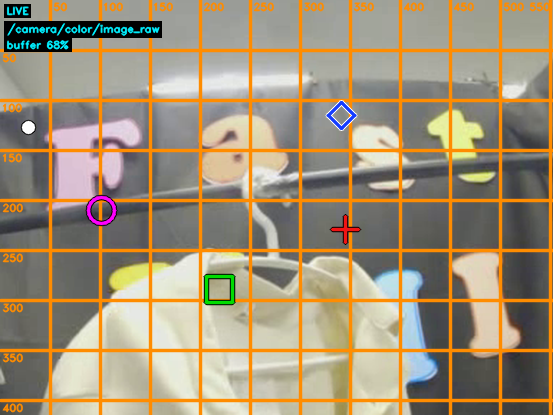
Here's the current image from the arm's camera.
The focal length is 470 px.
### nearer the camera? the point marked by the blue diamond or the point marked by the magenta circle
the point marked by the magenta circle

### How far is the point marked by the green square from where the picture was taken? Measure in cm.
about 38.8 centimeters

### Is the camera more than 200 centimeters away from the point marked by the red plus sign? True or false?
false

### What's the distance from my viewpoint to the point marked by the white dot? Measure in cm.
about 123.2 centimeters

